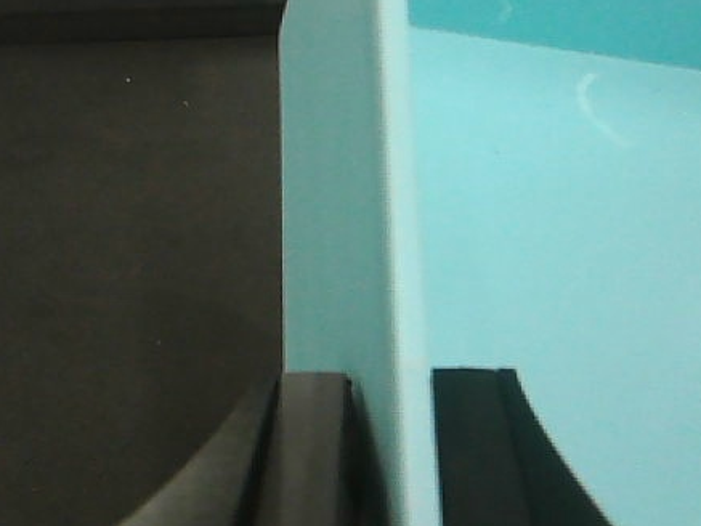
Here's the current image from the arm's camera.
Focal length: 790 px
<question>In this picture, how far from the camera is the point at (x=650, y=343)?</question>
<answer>About 22.4 centimeters</answer>
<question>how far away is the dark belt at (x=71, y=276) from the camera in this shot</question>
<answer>About 65.4 centimeters</answer>
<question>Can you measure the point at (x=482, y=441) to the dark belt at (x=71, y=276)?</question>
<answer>About 61.2 centimeters</answer>
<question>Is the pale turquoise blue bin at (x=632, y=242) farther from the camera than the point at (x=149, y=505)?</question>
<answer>Yes</answer>
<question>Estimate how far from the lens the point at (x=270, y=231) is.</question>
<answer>About 71.0 centimeters</answer>
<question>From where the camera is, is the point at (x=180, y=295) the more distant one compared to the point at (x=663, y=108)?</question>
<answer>Yes</answer>
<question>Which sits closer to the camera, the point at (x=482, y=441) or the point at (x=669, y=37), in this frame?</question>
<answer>The point at (x=482, y=441)</answer>
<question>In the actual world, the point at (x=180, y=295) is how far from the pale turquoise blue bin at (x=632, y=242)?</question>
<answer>About 47.7 centimeters</answer>
